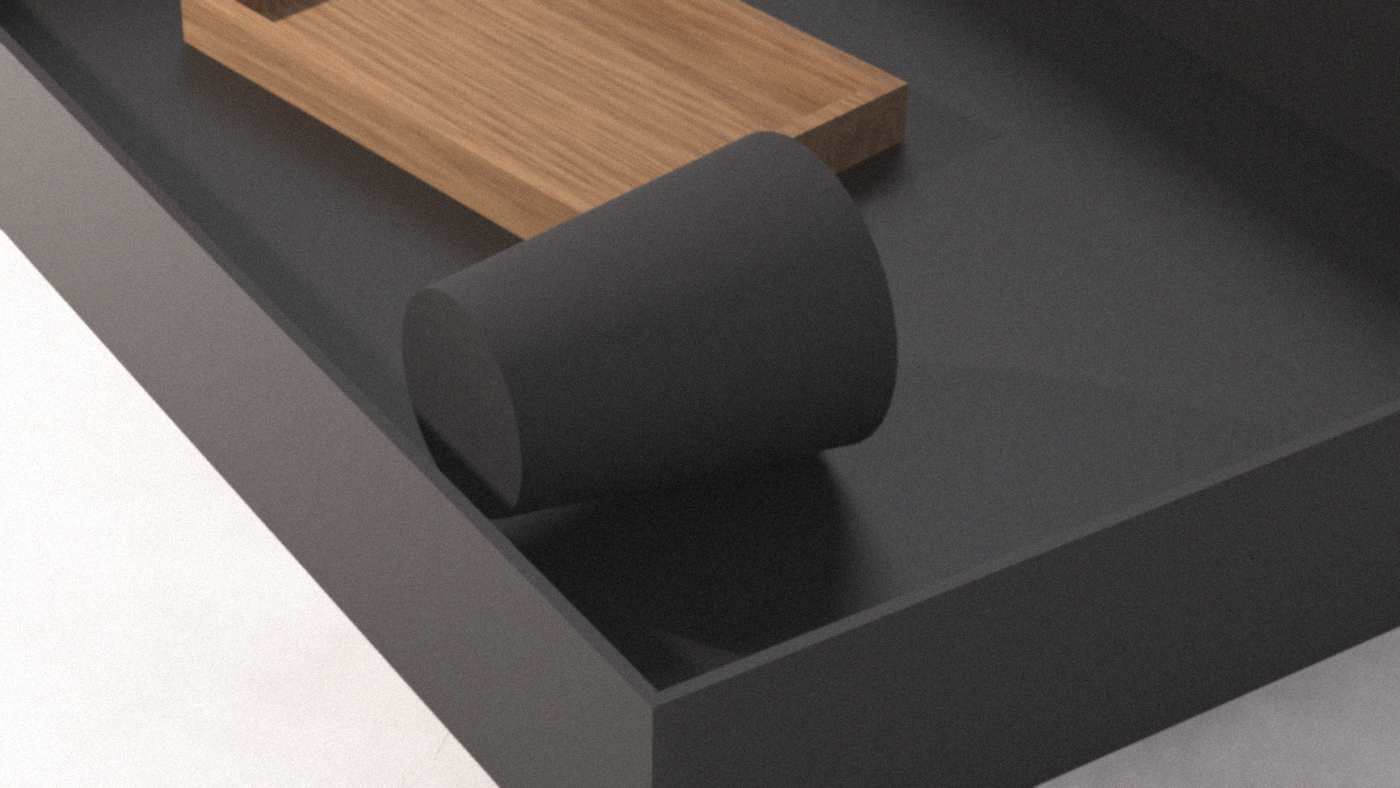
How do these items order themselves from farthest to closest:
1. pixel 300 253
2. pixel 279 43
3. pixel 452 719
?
pixel 279 43 → pixel 300 253 → pixel 452 719

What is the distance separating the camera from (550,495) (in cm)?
86.5

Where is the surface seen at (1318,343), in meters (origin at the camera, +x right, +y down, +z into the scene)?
(0.186, -0.015, 0.989)

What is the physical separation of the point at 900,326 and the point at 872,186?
83 millimetres

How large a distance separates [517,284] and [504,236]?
17.4 centimetres

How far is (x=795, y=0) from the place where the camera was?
3.829 ft

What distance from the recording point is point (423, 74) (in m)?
1.11

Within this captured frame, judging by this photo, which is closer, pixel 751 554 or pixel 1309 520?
pixel 1309 520

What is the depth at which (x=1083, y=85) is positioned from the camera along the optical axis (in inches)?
44.06

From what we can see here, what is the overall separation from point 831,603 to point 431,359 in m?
0.12

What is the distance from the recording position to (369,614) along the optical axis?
861 millimetres

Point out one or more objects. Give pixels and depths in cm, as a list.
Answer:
- cup [659,337]: 85.9 cm

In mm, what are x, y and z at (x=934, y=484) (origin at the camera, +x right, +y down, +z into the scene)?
(66, 25, 925)

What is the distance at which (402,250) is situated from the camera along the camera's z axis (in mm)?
1023

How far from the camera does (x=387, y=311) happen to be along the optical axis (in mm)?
994

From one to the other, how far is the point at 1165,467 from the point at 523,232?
0.22m

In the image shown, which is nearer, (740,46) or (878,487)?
(878,487)

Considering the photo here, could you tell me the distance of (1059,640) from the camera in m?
0.80
